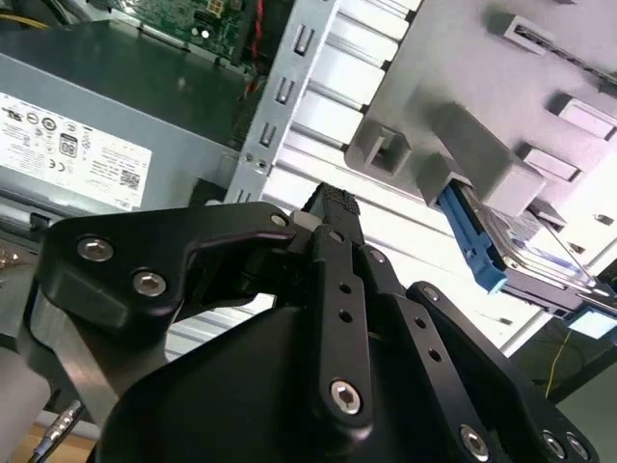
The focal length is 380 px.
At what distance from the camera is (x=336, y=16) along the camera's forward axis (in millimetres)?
302

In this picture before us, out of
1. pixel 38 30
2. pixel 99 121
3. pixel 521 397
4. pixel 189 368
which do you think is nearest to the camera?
pixel 189 368

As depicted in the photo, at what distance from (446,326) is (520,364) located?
1.961m

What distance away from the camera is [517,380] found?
0.096 meters

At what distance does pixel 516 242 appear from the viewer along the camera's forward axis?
268mm

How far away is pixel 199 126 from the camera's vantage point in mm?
205

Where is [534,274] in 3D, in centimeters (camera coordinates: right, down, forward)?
(14.4, 2.9, 23.9)

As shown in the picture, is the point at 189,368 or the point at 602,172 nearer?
the point at 189,368

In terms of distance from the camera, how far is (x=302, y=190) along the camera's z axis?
1.263 ft

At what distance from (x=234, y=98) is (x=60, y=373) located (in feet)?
0.731

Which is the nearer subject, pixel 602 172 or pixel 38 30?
pixel 38 30

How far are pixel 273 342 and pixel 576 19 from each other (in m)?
0.352

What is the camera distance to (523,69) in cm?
31.0

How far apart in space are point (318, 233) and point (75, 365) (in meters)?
0.075

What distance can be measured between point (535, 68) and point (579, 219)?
0.572 ft

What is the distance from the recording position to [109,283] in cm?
6.9

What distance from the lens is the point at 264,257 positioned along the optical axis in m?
0.109

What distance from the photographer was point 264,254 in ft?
0.357

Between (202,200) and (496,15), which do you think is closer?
(202,200)

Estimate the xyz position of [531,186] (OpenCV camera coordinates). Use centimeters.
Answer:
(12.8, -2.4, 21.5)

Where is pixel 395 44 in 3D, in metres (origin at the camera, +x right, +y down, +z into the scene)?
(0.073, -0.150, 0.311)

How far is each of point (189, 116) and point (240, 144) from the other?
33mm

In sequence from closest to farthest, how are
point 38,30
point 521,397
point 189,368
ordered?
point 189,368
point 521,397
point 38,30
